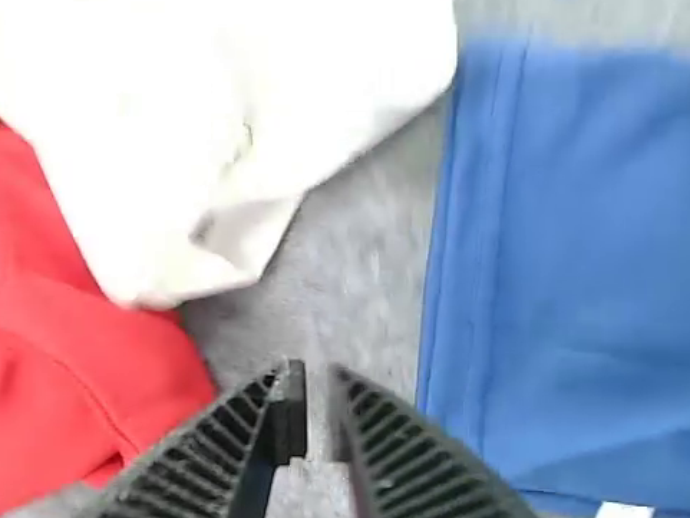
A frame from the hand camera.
**Which of the spot at 388,487 and the spot at 43,40 is at the greater distance from the camera?**
The spot at 43,40.

**How far is the spot at 669,399 from where the picture was taken?**
0.215 m.

**How far away from the viewer does the spot at 410,349 sit?**
0.223 m.

**What depth would a depth sensor at the camera report for the spot at 164,290?**
0.196 m.

**What distance separates the spot at 237,148 from the camera?**
0.209 m.

**What depth does the camera see the spot at 334,337 at?**
0.225 m.

